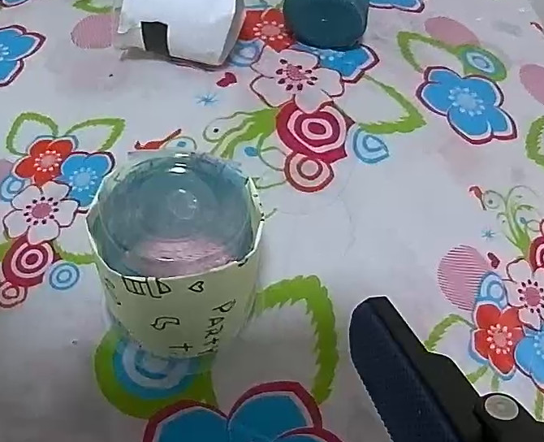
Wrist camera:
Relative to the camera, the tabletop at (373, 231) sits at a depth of 26.8 cm.
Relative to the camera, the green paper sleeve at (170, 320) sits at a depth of 18.0 cm.
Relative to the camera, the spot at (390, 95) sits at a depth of 34.3 cm.
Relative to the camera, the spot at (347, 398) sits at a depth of 21.0 cm.
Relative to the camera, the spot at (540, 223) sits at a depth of 28.2 cm.
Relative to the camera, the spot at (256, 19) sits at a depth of 39.1 cm.
